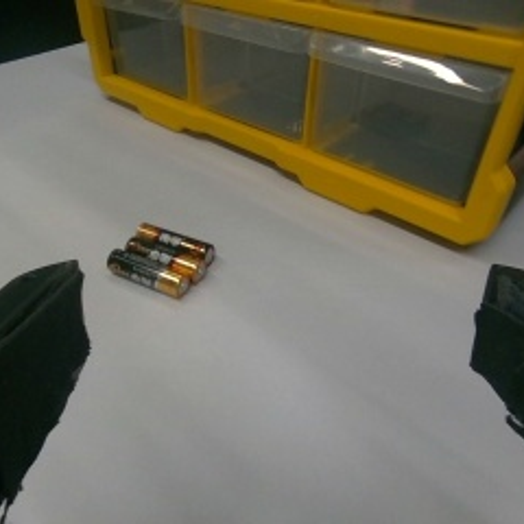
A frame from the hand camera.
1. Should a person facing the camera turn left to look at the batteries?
no
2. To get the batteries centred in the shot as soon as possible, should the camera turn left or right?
left
